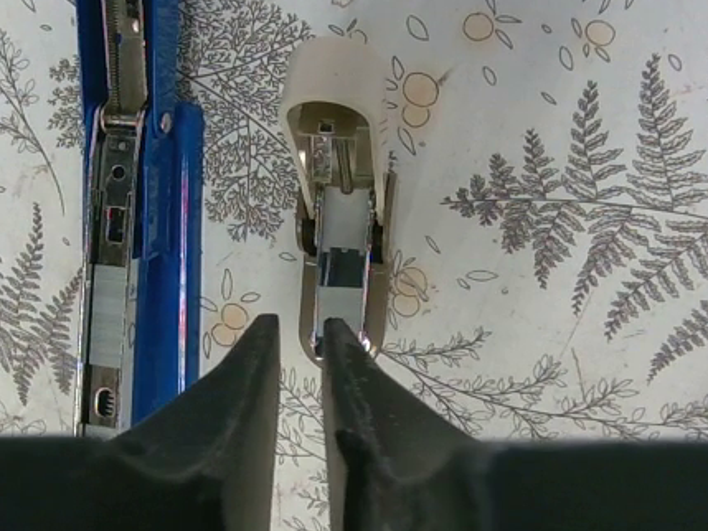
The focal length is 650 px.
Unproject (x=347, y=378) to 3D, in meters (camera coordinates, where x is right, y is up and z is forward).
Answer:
(-0.001, -0.018, 0.105)

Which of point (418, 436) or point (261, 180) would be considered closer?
point (418, 436)

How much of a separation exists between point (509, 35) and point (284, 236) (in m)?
0.092

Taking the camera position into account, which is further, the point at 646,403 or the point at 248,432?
the point at 646,403

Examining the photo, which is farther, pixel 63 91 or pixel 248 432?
pixel 63 91

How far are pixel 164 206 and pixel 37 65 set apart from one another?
0.070 metres

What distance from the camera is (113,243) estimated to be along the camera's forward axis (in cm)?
18.5

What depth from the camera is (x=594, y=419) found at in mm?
210

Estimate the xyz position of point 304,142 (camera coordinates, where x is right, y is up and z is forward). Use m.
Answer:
(-0.012, 0.029, 0.150)

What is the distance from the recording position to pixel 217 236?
0.214 metres

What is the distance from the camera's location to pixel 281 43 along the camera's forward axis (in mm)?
199

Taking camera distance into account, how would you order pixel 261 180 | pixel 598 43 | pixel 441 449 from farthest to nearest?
1. pixel 261 180
2. pixel 598 43
3. pixel 441 449

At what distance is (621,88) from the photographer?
0.190 m

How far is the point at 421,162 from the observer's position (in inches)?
7.91

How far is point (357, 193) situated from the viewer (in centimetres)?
18.1

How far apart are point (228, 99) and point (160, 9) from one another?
0.037m

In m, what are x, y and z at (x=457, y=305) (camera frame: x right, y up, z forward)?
(0.033, -0.013, 0.209)

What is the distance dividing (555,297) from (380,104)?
0.096 meters

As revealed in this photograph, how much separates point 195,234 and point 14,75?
0.085 m

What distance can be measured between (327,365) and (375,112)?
5.5 cm

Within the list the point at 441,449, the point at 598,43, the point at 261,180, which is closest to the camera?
the point at 441,449

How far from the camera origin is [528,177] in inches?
7.79

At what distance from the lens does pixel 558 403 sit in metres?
0.211
